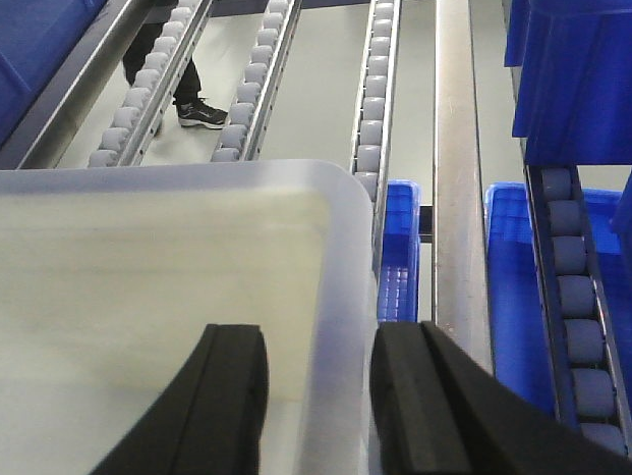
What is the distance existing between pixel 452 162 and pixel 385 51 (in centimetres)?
16.1

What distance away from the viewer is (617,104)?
366 mm

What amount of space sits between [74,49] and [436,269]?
0.551 meters

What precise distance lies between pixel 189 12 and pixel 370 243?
0.624 m

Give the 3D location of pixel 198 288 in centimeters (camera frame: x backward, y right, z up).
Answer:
(-23.2, -5.4, -2.4)

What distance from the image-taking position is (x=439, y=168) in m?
0.423

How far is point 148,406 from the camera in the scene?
372 mm

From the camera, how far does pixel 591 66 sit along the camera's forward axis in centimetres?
33.9

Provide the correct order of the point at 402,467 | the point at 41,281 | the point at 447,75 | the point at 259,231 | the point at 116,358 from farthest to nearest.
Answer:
the point at 447,75 → the point at 116,358 → the point at 41,281 → the point at 259,231 → the point at 402,467

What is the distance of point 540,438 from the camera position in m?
0.069

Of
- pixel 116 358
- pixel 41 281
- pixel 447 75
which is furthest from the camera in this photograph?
pixel 447 75

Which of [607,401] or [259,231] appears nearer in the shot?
[259,231]

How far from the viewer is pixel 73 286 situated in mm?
245

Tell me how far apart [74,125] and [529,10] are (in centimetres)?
52.7

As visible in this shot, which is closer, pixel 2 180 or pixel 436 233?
pixel 2 180

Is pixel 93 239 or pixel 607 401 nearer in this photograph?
pixel 93 239

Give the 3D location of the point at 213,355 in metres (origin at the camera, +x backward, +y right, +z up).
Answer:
(-0.097, -0.020, -0.023)

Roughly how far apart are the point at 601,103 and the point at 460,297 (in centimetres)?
18.2

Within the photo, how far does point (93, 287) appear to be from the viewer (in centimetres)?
24.2

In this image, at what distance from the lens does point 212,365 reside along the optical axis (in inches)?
3.72

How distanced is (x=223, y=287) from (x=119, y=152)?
355mm

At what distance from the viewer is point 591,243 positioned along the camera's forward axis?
0.410 metres

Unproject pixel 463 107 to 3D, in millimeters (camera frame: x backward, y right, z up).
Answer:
(-471, 140, 123)
